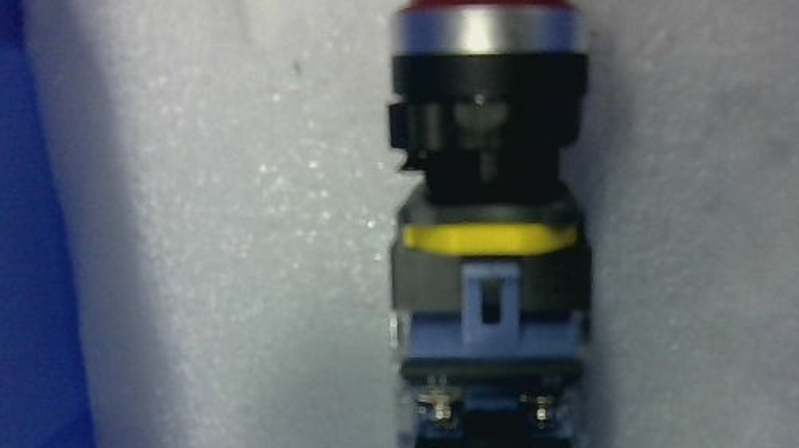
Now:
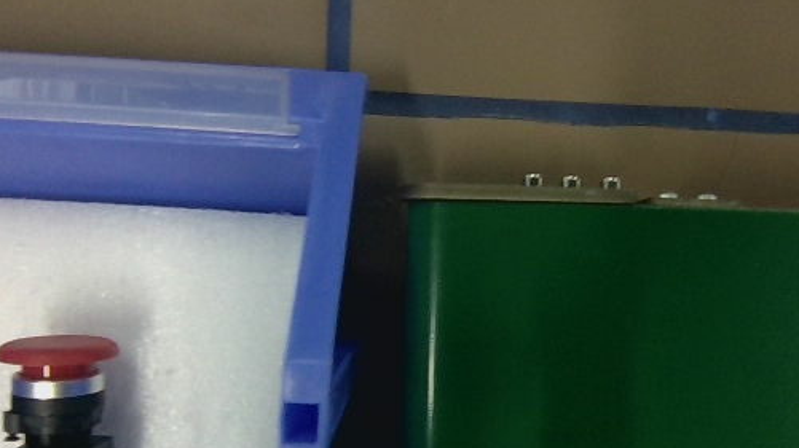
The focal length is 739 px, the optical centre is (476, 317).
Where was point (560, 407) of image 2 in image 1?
out of view
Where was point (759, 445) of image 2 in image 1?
out of view
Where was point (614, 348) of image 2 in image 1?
out of view
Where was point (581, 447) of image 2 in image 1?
out of view
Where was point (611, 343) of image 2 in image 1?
out of view
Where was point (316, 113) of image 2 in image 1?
out of view
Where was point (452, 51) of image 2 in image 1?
out of view
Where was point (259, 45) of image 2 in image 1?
out of view
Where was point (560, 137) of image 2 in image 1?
out of view
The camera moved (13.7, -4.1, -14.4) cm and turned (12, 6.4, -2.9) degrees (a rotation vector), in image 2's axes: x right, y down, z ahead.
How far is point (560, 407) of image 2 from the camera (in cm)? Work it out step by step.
Match in image 1: out of view, so can't triangulate
Estimated depth: about 25.7 cm
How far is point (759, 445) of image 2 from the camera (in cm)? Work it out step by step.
Match in image 1: out of view, so can't triangulate
Estimated depth: about 26.5 cm
